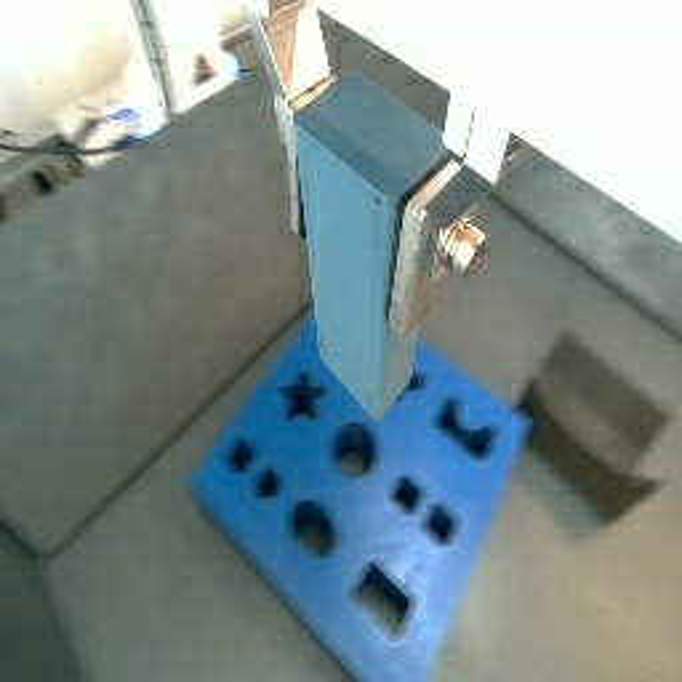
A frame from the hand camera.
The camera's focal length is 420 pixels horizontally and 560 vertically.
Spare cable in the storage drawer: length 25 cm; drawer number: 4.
checking depth order, the spot at (291, 275) or the blue board at (360, 494) nearer the camera?
Answer:
That's the blue board at (360, 494).
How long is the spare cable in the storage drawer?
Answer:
The spare cable is 25 cm long.
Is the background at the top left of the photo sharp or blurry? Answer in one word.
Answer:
Blurry
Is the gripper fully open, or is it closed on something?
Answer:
The gripper is closed on a block held between its fingers.
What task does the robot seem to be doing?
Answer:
Inserting a block into a shape-sorting board
Tell me how far it is between the blue board at (360, 494) and the spot at (390, 470). Measure in cm.
Answer:
The distance is about 3.2cm.
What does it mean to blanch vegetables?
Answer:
Boil briefly, then cool in ice water
Is the spot at (624, 225) nearer to the point the photo was taken from than the spot at (51, 374)? (yes/no)
Answer:
no
